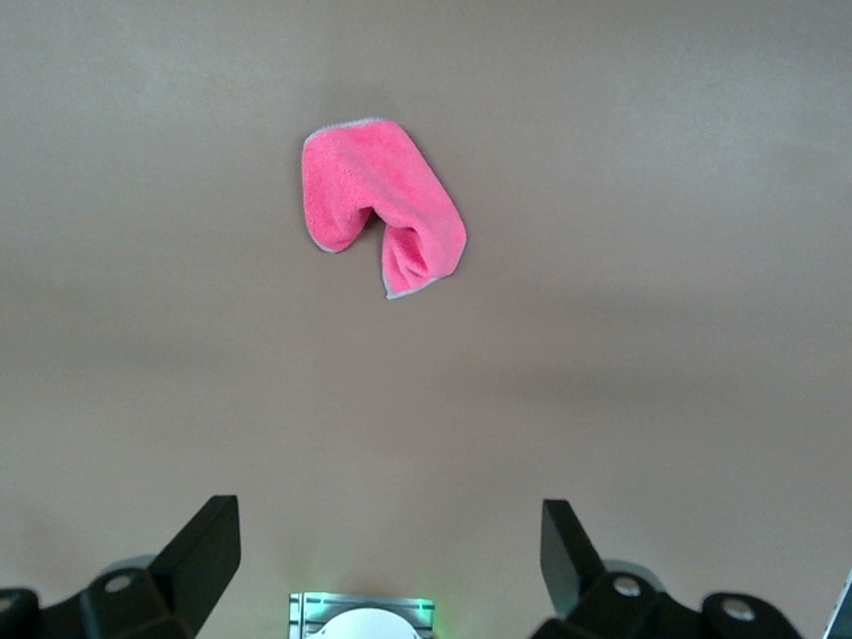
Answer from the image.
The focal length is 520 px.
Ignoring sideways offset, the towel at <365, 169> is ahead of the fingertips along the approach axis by 361 millimeters.
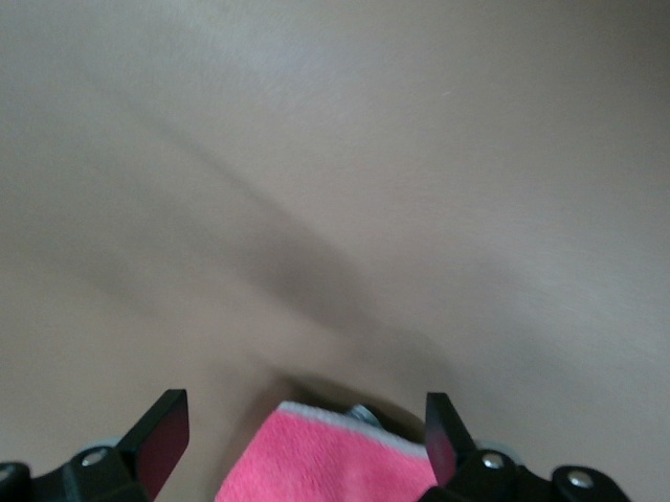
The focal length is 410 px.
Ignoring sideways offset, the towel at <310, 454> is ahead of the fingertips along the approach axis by 29 millimeters.
